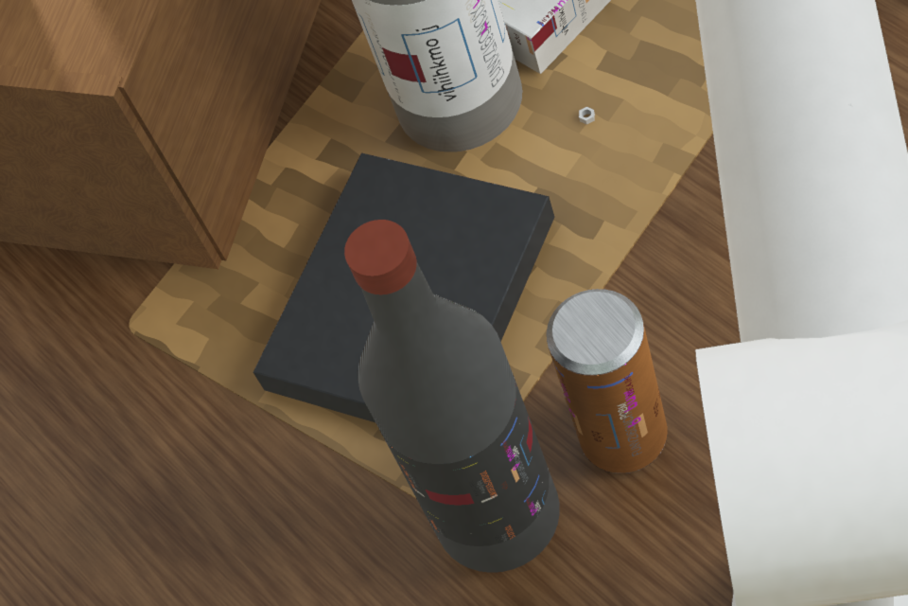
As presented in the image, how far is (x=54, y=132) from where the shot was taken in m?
1.094

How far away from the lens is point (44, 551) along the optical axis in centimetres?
112.3

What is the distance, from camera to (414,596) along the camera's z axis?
1057mm

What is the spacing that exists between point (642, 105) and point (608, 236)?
0.340 feet

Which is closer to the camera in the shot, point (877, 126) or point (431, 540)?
point (877, 126)

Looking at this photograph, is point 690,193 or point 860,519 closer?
point 860,519

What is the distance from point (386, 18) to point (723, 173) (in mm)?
517

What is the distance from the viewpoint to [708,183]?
3.805ft

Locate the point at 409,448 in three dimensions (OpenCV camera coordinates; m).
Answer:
(-0.023, 0.074, 0.917)

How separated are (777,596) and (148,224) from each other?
721mm

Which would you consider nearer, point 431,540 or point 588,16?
point 431,540

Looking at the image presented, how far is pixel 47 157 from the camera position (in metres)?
1.125

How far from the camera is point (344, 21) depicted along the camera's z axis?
1.292 meters

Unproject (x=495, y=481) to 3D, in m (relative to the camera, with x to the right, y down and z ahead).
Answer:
(0.022, 0.095, 0.956)

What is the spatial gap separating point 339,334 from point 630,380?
226 mm

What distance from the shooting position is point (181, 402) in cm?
115.7

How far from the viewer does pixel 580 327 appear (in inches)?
38.20

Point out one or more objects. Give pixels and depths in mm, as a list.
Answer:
- bottle (450, 410): 888 mm
